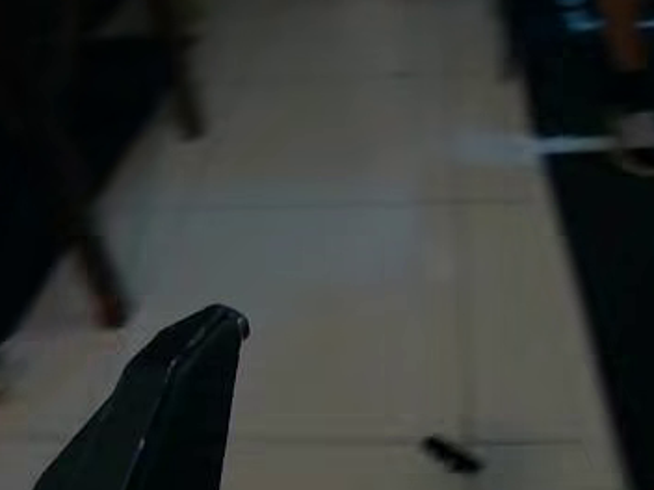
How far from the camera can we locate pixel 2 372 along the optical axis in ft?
3.664

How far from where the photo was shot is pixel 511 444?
38.41 inches

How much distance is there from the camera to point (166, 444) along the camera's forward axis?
0.263 feet

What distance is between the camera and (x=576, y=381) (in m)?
1.031

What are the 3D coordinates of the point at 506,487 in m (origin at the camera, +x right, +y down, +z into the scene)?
(0.223, 0.301, 0.934)

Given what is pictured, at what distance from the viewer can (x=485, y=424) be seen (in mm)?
1005

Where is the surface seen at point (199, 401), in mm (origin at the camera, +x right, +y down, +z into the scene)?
(-15, 18, 90)

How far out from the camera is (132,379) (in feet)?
0.294

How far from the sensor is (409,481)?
0.959 meters

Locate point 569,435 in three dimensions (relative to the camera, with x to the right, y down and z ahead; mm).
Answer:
(316, 249, 972)

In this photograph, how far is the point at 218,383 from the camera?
0.099 metres

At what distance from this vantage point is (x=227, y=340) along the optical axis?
0.339ft
